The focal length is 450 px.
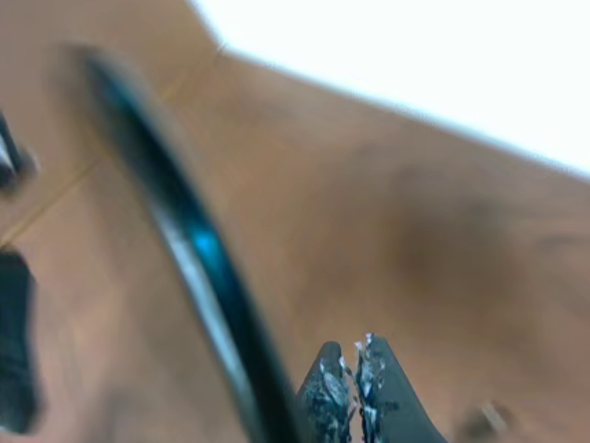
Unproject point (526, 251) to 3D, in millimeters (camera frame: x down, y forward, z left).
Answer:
(32, 458, -251)

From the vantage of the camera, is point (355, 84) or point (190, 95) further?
point (190, 95)

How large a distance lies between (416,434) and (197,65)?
1.04m

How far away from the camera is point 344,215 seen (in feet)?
1.96

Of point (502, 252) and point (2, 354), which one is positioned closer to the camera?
point (2, 354)

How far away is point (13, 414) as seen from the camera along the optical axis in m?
0.20

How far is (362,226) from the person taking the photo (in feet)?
1.89

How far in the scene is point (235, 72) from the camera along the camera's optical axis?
0.94 m

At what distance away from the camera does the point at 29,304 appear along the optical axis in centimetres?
22.8

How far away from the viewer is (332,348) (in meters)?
0.50

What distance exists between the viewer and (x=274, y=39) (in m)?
0.81

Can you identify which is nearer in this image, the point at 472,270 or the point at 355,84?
the point at 472,270

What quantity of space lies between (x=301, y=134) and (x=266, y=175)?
0.302 ft

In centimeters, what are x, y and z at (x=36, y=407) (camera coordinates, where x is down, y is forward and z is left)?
(8.0, 20.1, 10.9)

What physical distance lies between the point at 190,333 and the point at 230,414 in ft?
0.43

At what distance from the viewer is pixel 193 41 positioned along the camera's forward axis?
97.3 cm

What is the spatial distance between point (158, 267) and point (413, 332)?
0.41 metres
